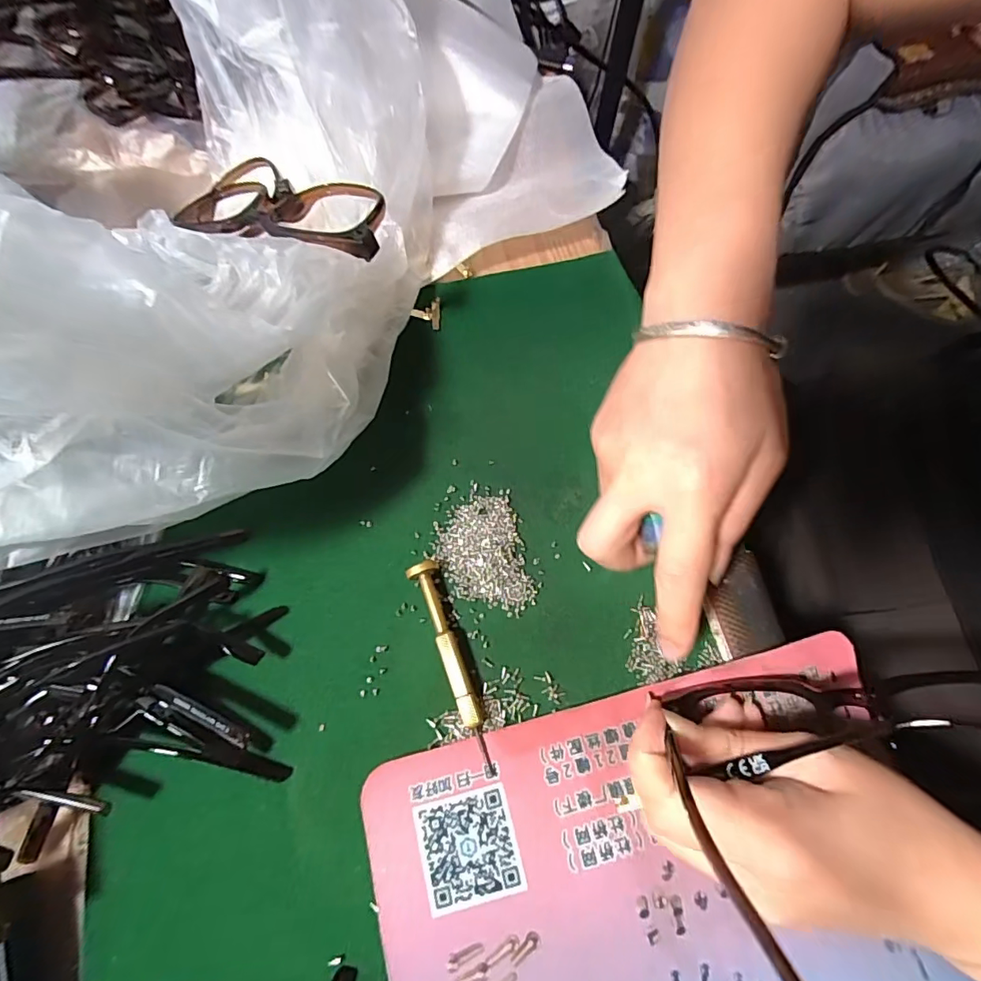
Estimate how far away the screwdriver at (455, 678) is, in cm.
22.9
